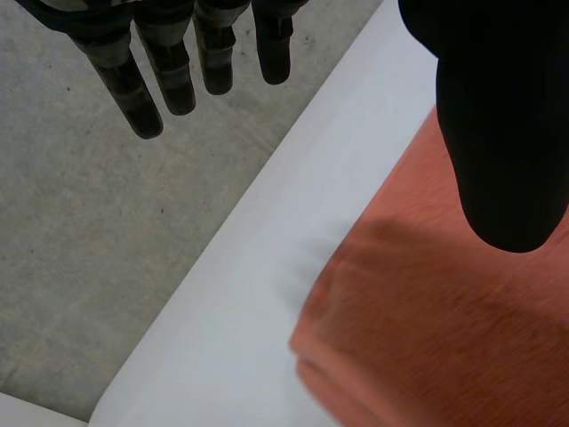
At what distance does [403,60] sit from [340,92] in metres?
0.141

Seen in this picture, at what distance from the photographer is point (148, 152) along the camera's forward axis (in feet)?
1.898

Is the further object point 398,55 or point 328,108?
point 328,108

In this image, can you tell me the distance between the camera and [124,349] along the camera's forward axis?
597 millimetres

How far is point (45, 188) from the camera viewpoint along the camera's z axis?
0.527 m

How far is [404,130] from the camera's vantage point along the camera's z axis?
33.7 cm

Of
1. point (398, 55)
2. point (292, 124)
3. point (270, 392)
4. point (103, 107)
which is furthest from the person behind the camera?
point (292, 124)

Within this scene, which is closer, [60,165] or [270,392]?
[270,392]

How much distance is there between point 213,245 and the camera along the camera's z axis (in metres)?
0.603

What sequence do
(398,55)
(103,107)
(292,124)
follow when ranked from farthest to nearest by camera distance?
(292,124)
(103,107)
(398,55)

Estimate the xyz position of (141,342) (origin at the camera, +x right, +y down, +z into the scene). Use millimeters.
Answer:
(-246, 215, 595)

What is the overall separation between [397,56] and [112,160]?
0.454m

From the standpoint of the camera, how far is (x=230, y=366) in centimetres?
32.5

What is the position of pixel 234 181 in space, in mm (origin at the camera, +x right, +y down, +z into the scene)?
(-94, -64, 642)

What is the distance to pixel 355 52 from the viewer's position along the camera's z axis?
64.1 centimetres

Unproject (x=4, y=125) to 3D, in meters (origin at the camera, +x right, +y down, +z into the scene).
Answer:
(-0.404, -0.131, 0.499)

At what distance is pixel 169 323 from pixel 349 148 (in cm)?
37.9

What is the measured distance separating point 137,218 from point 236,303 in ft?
0.925

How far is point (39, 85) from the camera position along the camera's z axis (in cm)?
51.0

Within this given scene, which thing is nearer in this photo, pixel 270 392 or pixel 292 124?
pixel 270 392

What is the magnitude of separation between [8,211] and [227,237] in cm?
32.3

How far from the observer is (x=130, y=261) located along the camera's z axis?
58.6 centimetres

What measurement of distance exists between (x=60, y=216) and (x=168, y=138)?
208 mm
